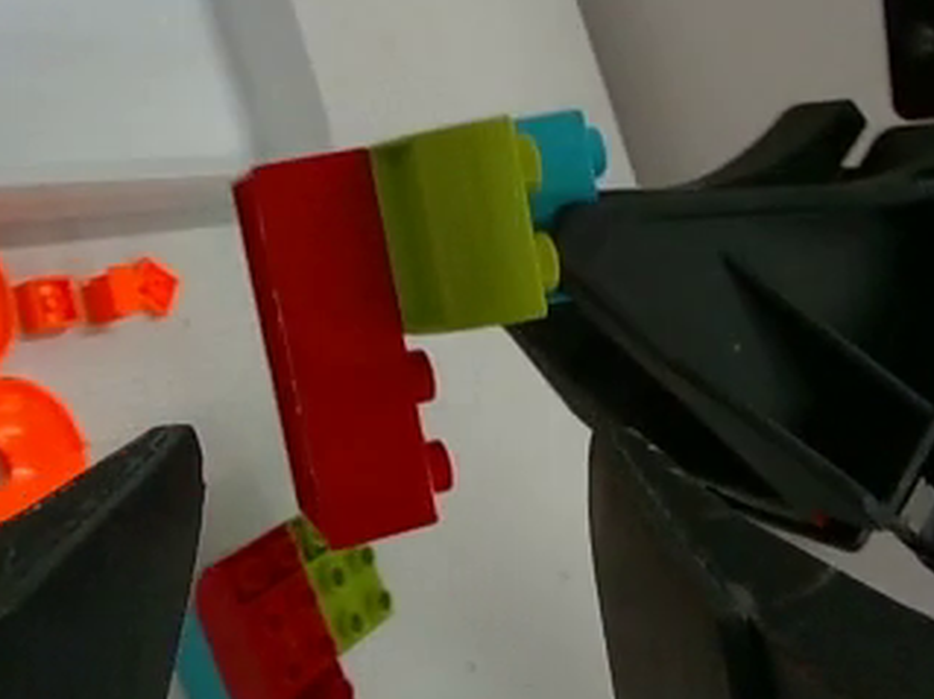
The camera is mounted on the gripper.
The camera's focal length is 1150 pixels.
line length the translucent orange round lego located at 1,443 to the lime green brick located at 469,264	0.193 m
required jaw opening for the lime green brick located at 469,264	0.023 m
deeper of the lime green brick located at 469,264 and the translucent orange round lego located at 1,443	the translucent orange round lego
